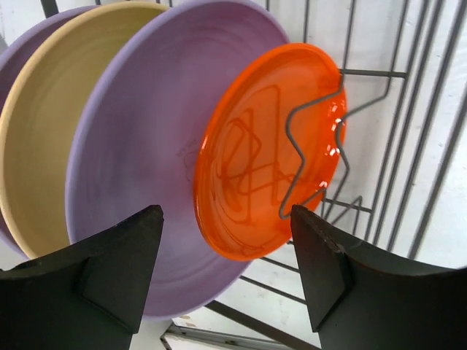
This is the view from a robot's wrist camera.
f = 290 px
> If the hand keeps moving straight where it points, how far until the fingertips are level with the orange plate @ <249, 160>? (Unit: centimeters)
4.3 cm or so.
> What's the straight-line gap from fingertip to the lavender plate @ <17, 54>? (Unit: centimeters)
approx 13.0 cm
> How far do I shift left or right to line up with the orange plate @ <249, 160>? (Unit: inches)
Probably 0.6 in right.
